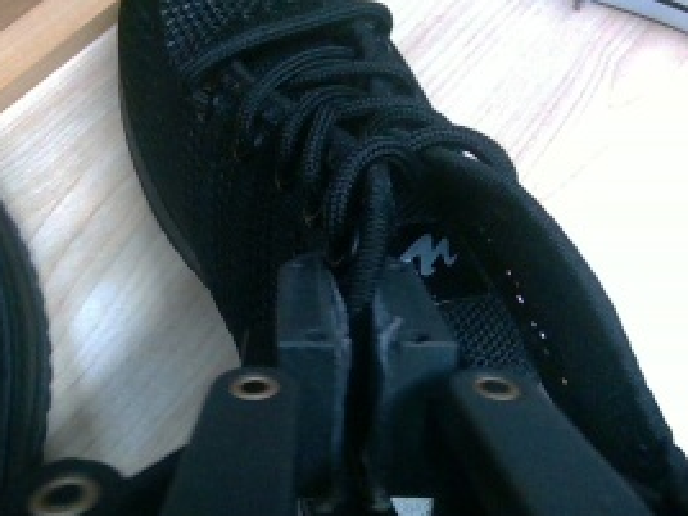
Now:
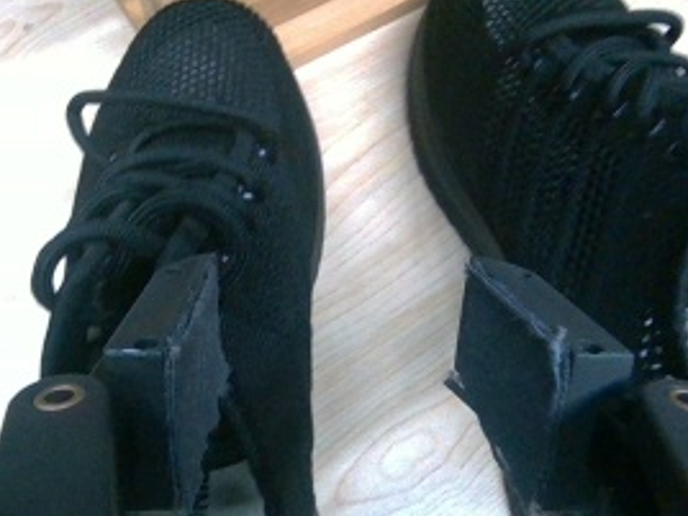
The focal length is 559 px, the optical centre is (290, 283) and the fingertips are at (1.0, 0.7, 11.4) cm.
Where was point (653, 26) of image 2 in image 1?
[355, 24]
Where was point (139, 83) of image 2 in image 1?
out of view
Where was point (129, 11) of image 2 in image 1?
out of view
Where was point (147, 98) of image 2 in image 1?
out of view
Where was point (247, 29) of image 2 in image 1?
out of view
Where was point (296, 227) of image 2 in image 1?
out of view
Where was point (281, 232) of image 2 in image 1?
out of view
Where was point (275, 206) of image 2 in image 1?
out of view
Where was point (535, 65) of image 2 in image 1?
[213, 105]
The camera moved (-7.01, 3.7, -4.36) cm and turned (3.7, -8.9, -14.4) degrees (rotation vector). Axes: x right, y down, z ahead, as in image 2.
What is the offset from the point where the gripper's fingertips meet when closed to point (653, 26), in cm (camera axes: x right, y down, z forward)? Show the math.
In image 1: (355, 24)
Lens distortion: small
With the camera's turn undone = (355, 24) rotated by (-3.7, 8.9, 14.4) degrees = (501, 92)
Disparity in x = 501 − 653 = -152 px
Pixels from centre = 501 − 290 = 211 px
Depth = (focal length × move right − pixels from centre × move ahead) / disparity = (559 × (-7.01) − 211 × (-4.36)) / (-152) = (-3918.59 − (-919.96)) / (-152) = -2998.63 / (-152) = 19.7 cm
Right of the camera = (x − centre x) × depth / focal length = (653 − 290) × 19.7 / 559 = 12.8 cm
Down from the camera = (y − centre y) × depth / focal length = (26 − 283) × 19.7 / 559 = -9.1 cm
From the fingertips = (right, down, depth) − fingertips = (12.8, -9.1, 19.7) − (1.0, 0.7, 11.4) = (11.8, -9.8, 8.3) cm
Would the fingertips close on that exact spot? no
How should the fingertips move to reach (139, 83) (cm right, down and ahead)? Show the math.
In image 1: out of view, so can't triangulate
Depth ≈ 19.4 cm
Right of the camera = (x − centre x) × depth / focal length = (139 − 290) × 19.4 / 559 = -5.2 cm
Down from the camera = (y − centre y) × depth / focal length = (83 − 283) × 19.4 / 559 = -6.9 cm
From the fingertips = (right, down, depth) − fingertips = (-5.2, -6.9, 19.4) − (1.0, 0.7, 11.4) = (-6.2, -7.6, 8.0) cm
Would the fingertips close on that exact spot? no
